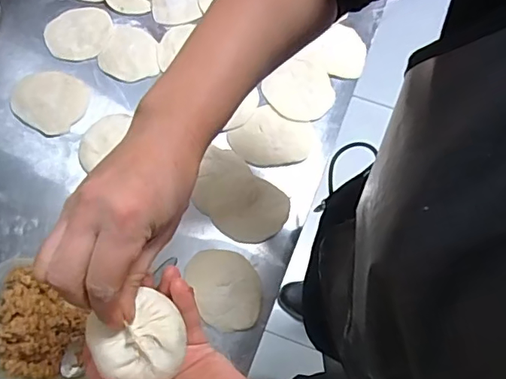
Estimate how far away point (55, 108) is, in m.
0.709
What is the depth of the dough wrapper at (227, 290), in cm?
61.5
